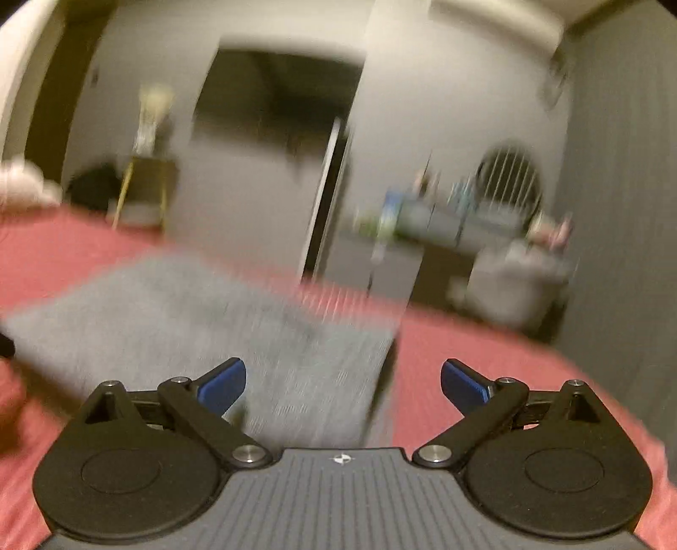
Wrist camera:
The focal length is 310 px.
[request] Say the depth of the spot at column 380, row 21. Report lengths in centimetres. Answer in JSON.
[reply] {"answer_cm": 144.6}
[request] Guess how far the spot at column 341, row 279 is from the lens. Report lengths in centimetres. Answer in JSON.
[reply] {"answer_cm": 152.0}
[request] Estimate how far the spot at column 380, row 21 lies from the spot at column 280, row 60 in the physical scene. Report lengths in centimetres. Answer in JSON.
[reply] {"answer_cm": 67.8}
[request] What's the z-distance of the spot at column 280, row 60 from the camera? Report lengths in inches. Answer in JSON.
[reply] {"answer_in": 61.5}
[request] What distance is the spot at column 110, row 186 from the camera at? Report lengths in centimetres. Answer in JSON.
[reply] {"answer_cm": 167.0}
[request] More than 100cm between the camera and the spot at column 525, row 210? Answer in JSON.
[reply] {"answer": true}
